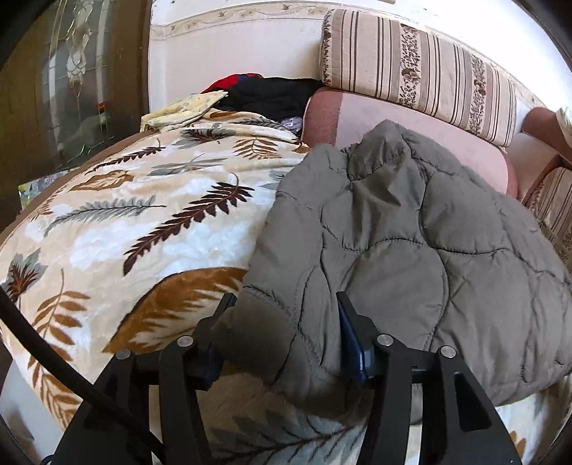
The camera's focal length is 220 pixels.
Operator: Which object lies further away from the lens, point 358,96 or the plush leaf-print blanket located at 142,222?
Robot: Point 358,96 is deeper.
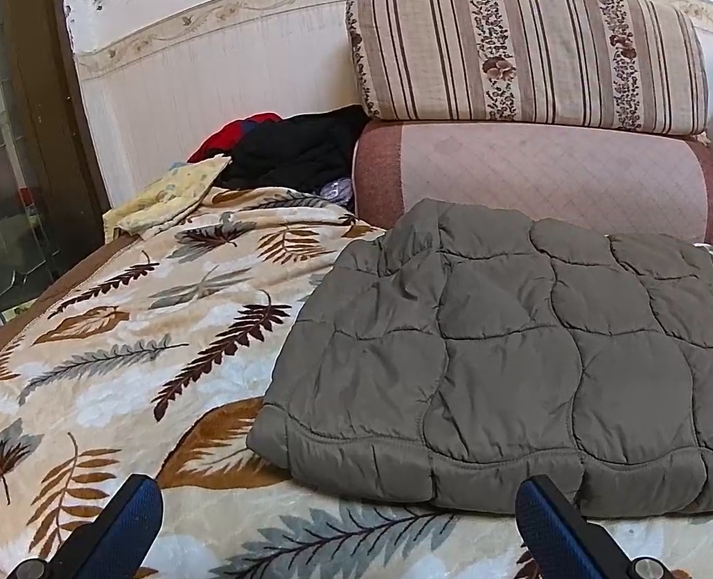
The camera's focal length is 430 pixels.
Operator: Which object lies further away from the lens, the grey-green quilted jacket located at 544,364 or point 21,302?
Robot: Point 21,302 is deeper.
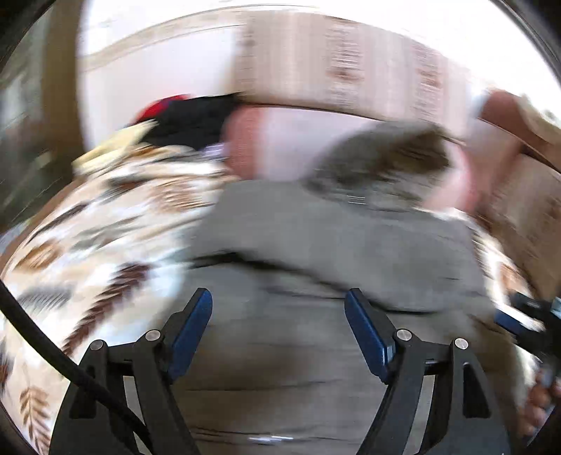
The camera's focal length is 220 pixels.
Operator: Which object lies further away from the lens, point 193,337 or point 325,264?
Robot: Point 325,264 is deeper.
